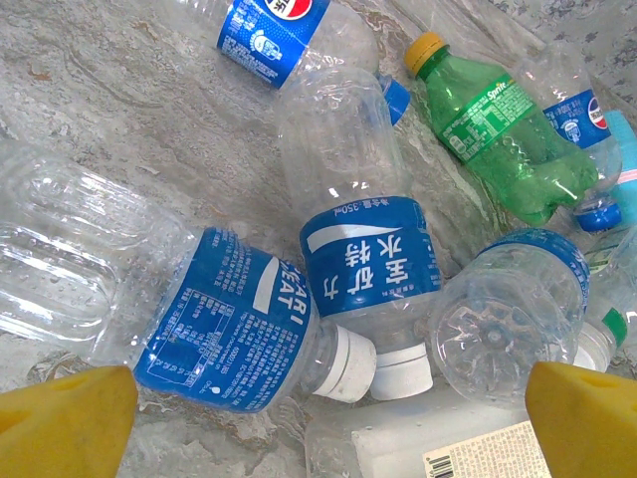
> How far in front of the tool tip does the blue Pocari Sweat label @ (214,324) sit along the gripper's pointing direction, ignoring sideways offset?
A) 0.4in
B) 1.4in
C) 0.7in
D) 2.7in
B
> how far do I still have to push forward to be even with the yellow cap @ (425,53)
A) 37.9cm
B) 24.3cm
B
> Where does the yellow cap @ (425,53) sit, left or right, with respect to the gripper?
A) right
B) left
A
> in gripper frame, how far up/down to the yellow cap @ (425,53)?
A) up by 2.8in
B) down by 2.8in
A
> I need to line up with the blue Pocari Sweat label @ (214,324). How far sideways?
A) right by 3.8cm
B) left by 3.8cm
B
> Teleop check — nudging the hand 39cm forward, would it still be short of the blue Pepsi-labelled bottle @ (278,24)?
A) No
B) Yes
A
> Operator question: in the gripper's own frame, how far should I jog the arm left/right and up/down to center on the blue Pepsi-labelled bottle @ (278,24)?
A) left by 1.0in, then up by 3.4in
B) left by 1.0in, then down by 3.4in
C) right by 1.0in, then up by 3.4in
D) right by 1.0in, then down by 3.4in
A
